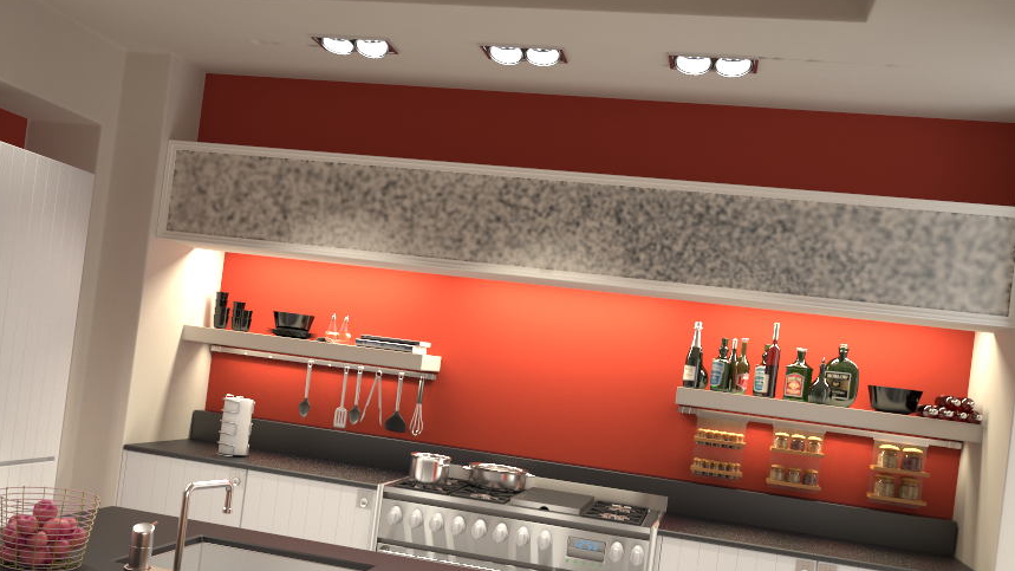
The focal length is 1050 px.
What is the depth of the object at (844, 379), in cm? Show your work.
Opposite edges: (844, 343), (844, 407)
Real size ≈ 30.9 cm
Apparent size = 407 − 343 = 64 px
Depth = focal length × real size ÷ apparent size = 1050 × 30.9 ÷ 64 = 507.0 cm
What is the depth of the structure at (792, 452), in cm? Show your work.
Opposite edges: (801, 422), (792, 489)
Real size ≈ 33.4 cm
Apparent size = √((801 − 792)² + (489 − 422)²) = 68 px
Depth = focal length × real size ÷ apparent size = 1050 × 33.4 ÷ 68 = 515.7 cm
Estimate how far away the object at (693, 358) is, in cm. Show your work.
Opposite edges: (697, 321), (691, 387)
Real size ≈ 33.2 cm
Apparent size = √((697 − 691)² + (387 − 321)²) = 66 px
Depth = focal length × real size ÷ apparent size = 1050 × 33.2 ÷ 66 = 528.2 cm
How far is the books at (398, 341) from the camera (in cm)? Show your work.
Opposite edges: (356, 338), (429, 343)
Real size ≈ 39.3 cm
Apparent size = √((429 − 356)² + (343 − 338)²) = 73 px
Depth = focal length × real size ÷ apparent size = 1050 × 39.3 ÷ 73 = 565.3 cm
